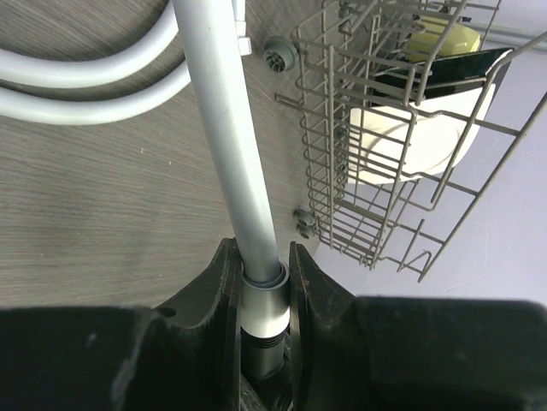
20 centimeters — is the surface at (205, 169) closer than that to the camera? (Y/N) N.
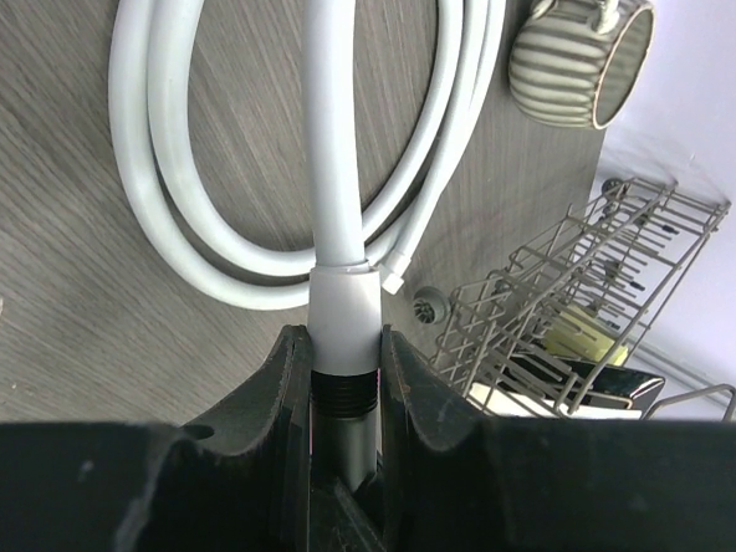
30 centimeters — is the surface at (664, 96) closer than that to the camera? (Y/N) N.
